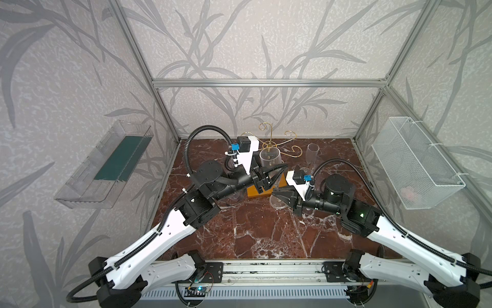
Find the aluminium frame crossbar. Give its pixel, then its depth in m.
(361, 82), 0.955 m
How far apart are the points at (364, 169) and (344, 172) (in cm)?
14.7
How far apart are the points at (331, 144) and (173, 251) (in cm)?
104.1
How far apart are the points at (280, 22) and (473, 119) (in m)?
0.76
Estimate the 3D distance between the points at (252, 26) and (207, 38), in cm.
20.5
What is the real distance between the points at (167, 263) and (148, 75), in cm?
83.4
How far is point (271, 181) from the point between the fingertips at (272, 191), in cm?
12.3
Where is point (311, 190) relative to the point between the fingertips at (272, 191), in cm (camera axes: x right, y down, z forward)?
9.7, -2.2, -9.3
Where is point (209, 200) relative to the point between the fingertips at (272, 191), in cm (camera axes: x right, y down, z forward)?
-16.2, -0.8, -15.4
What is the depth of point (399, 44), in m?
0.85
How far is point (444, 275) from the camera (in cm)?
40.9
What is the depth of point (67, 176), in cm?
56.2
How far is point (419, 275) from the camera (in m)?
0.49
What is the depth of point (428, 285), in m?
0.46
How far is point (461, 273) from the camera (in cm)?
39.6
